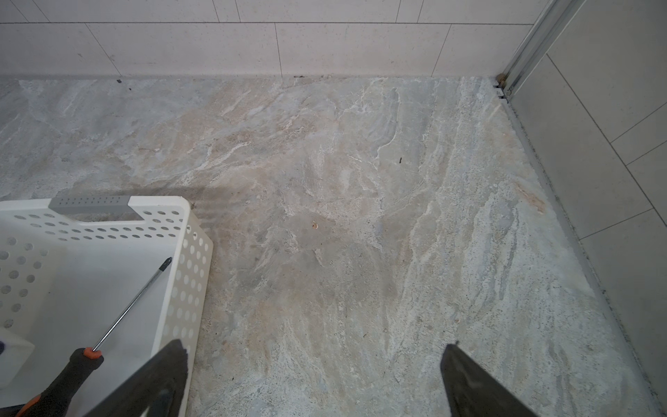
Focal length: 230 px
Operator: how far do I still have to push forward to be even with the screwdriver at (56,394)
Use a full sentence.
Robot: Along the tool axis, the screwdriver at (56,394) sits beyond the tool tip by 2.3 inches.
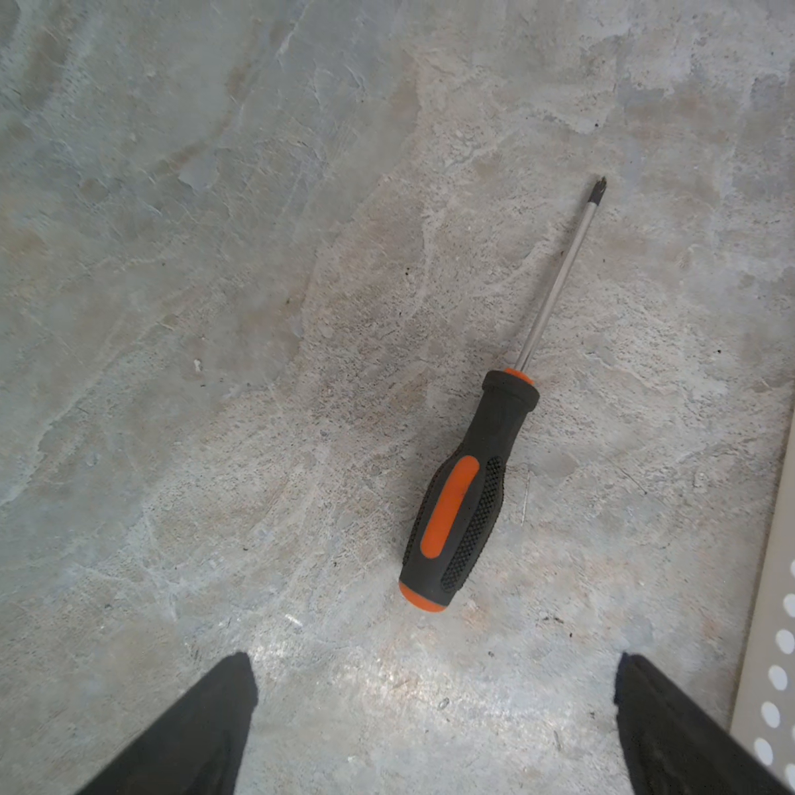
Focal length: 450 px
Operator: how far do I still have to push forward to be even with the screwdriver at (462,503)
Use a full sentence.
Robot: Along the tool axis, the screwdriver at (462,503) sits beyond the tool tip by 2.9 inches.
